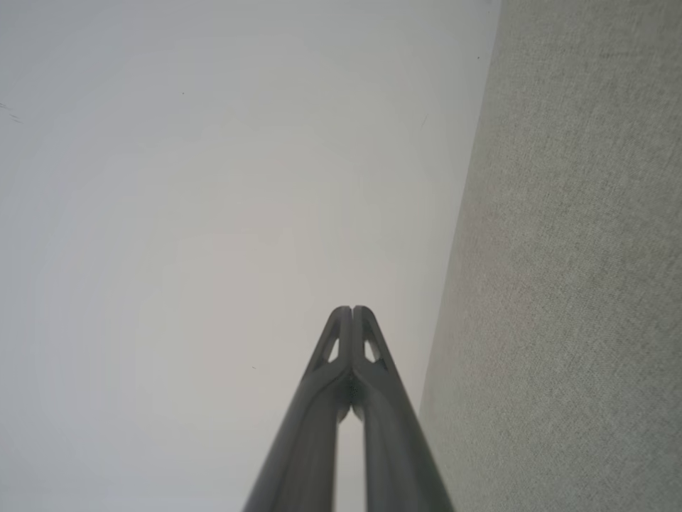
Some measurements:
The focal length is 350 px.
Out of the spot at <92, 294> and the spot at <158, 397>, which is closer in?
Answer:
The spot at <92, 294>.
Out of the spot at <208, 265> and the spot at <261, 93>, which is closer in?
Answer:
The spot at <261, 93>.
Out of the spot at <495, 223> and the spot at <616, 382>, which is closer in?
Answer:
The spot at <616, 382>.
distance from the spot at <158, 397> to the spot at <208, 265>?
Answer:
About 36.4 centimeters.
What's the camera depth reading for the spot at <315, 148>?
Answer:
About 54.7 centimeters.
